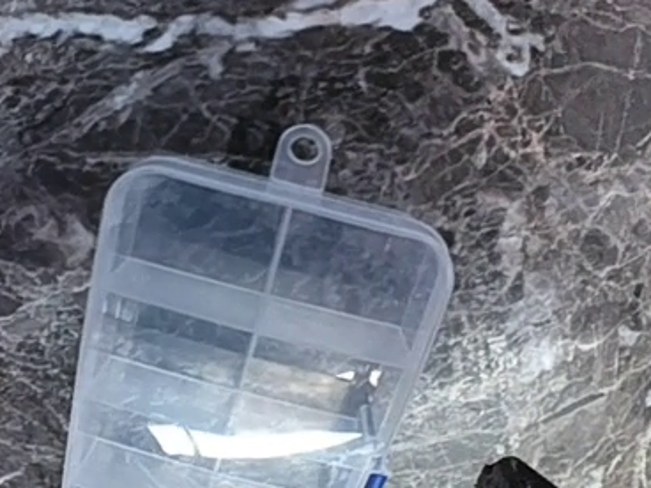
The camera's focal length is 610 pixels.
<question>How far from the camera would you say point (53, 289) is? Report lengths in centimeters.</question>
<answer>around 12.9 cm</answer>
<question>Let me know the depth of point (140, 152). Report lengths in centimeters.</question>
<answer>around 12.2 cm</answer>
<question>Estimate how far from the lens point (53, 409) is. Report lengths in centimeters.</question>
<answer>around 13.9 cm</answer>
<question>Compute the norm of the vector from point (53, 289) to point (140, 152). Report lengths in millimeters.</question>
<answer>around 39 mm</answer>
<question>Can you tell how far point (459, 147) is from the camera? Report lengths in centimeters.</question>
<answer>around 12.4 cm</answer>
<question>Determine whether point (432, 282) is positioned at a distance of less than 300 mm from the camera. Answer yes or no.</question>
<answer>yes</answer>
